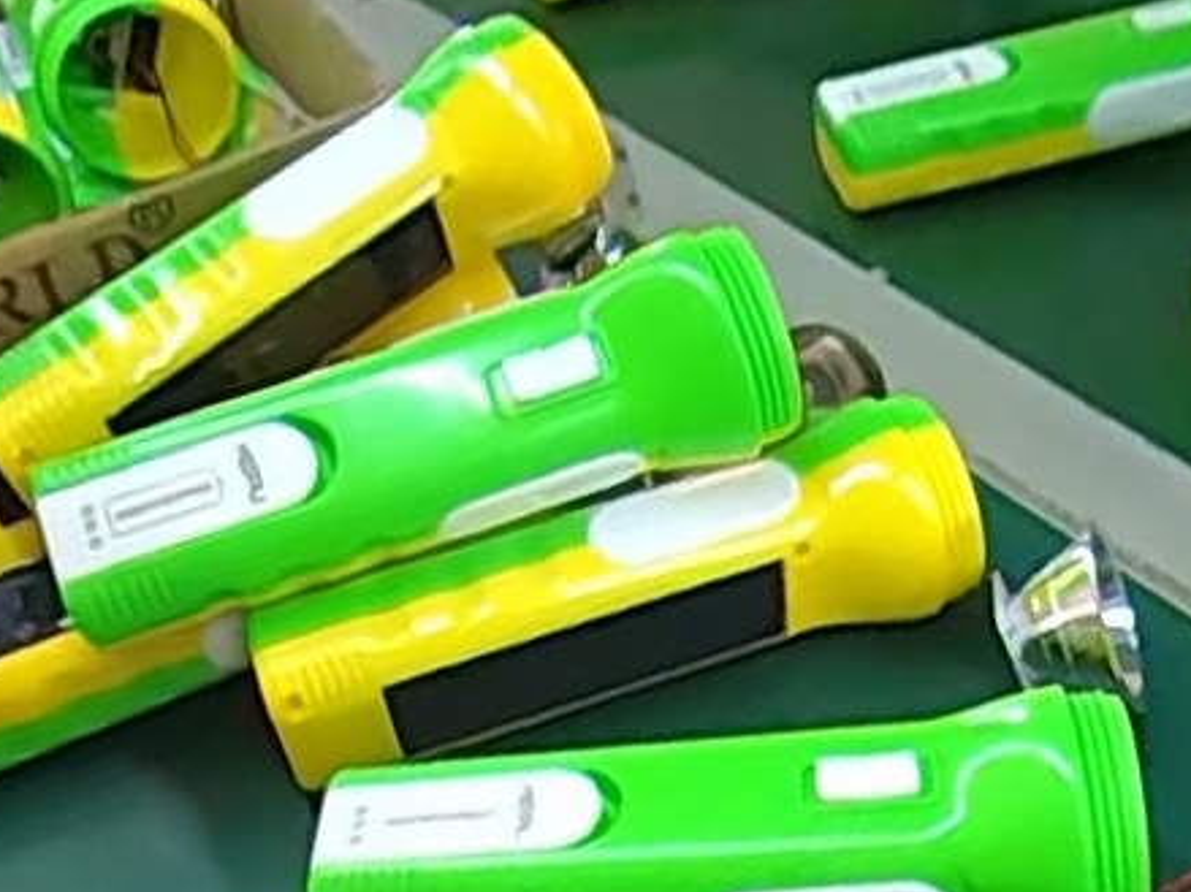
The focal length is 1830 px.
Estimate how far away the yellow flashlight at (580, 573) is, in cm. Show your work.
Endpoints: (266, 718), (971, 481)
Physical size ≈ 17.2 cm
Apparent size = √((971 - 266)² + (718 - 481)²) = 744 px
Depth = focal length · physical size / apparent size = 1830 · 17.2 / 744 = 42.3 cm
